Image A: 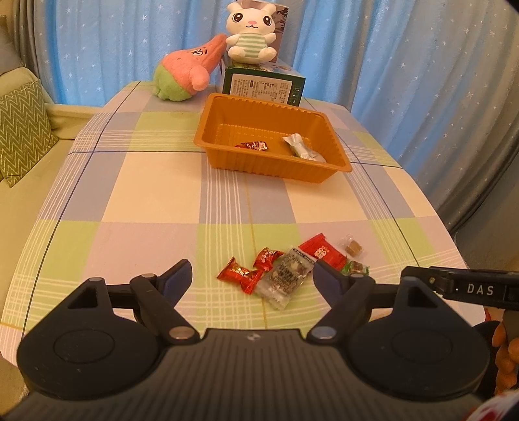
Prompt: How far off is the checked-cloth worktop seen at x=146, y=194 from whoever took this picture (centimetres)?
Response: The camera sees the checked-cloth worktop seen at x=146, y=194 at a depth of 35.0 cm.

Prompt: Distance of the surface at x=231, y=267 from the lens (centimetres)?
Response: The distance from the camera to the surface at x=231, y=267 comes out to 27.9 cm.

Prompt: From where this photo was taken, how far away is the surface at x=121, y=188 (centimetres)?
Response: From the look of it, the surface at x=121, y=188 is 34.9 cm from the camera.

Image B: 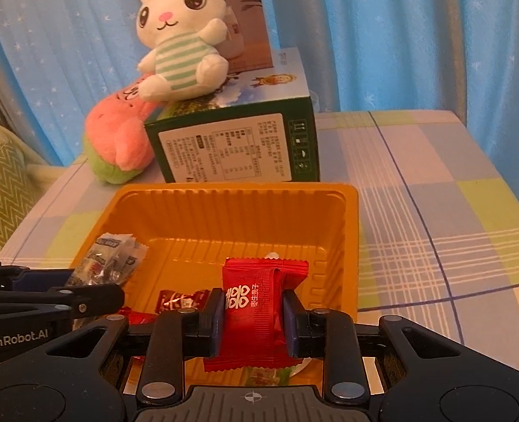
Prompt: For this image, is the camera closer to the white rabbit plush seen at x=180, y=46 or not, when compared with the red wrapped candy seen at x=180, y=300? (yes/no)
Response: No

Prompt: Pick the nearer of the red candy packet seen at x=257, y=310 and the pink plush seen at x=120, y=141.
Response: When the red candy packet seen at x=257, y=310 and the pink plush seen at x=120, y=141 are compared by distance to the camera, the closer is the red candy packet.

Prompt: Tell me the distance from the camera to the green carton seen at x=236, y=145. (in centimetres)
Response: Along the camera's viewing axis, the green carton seen at x=236, y=145 is 37.8 cm out.

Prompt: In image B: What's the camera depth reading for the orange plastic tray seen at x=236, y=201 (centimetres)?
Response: The orange plastic tray seen at x=236, y=201 has a depth from the camera of 32.9 cm.

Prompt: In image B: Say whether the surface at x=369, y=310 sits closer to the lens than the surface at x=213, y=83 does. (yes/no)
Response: Yes

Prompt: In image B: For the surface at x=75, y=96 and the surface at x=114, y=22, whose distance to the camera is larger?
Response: Between the surface at x=75, y=96 and the surface at x=114, y=22, the greater distance from the camera belongs to the surface at x=75, y=96.

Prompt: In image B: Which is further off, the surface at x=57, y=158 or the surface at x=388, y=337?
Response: From the camera's viewpoint, the farther of the surface at x=57, y=158 and the surface at x=388, y=337 is the surface at x=57, y=158.

